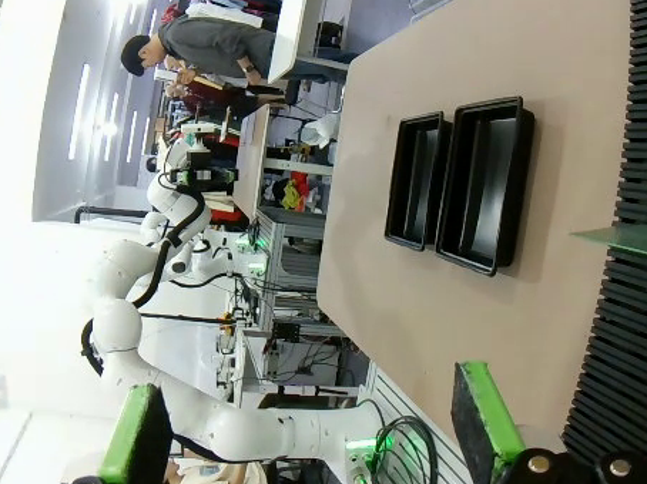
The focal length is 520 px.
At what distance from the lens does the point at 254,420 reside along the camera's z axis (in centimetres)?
98.7

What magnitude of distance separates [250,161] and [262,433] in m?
1.948

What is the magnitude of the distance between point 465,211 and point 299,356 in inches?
118.82

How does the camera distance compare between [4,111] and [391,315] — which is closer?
[391,315]

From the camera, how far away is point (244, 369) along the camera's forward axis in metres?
2.762

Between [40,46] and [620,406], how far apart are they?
441.7 cm

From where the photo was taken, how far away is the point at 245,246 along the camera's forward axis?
3.110 m

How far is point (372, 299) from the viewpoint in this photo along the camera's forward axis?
89.7cm

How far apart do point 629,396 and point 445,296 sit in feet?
1.116

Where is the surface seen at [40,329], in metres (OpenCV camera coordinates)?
(-2.407, 0.736, 3.899)

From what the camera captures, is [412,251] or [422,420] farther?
[422,420]

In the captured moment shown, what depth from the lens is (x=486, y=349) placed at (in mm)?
552

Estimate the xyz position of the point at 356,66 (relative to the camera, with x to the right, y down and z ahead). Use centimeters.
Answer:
(7.5, -40.1, 112.9)

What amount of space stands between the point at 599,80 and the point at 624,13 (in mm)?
69

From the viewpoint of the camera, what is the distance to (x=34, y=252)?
382.7 cm

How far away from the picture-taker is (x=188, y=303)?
335.4cm

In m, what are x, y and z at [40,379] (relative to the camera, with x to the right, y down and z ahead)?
(-2.471, 1.188, 3.931)

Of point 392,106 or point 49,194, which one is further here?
point 49,194

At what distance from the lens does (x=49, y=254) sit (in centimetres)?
386.8

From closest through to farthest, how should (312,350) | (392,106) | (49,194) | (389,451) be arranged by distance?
(392,106), (389,451), (312,350), (49,194)

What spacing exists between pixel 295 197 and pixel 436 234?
3630 millimetres

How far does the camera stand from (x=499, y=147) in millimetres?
567

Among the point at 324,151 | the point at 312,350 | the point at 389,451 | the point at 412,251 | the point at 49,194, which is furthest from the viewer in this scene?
the point at 49,194
